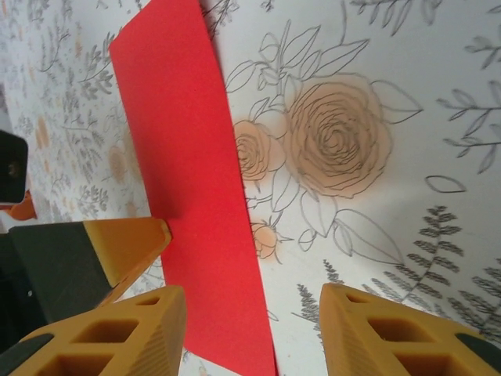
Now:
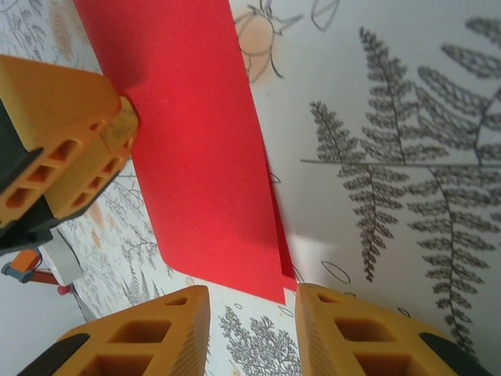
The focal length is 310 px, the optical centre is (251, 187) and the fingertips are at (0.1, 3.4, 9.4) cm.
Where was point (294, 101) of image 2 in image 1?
[288, 279]
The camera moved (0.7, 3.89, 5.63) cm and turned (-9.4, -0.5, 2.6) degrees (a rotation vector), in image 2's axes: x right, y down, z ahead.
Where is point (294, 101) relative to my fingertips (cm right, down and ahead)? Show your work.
In image 1: (288, 279)
Lens distortion: small
With the camera's turn undone = (288, 279) rotated by (9.4, 0.5, -2.6) degrees = (292, 224)
Parallax in y = 224 − 101 = 123 px
Pixels from centre = 224 − 187 = 37 px
Depth = (focal length × move down − pixels from centre × move ahead) ÷ parallax = (310 × 3.89 − 37 × 5.63) ÷ 123 = (1205.9 − 208.31) ÷ 123 = 997.59 ÷ 123 = 8.1 cm
Right of the camera = (x − centre x) × depth ÷ focal length = (294 − 251) × 8.1 ÷ 310 = 1.1 cm
Down from the camera = (y − centre y) × depth ÷ focal length = (101 − 187) × 8.1 ÷ 310 = -2.2 cm
From the fingertips = (right, down, depth) − fingertips = (1.1, -2.2, 8.1) − (0.1, 3.4, 9.4) = (1.0, -5.6, -1.3) cm
Between the fingers? no
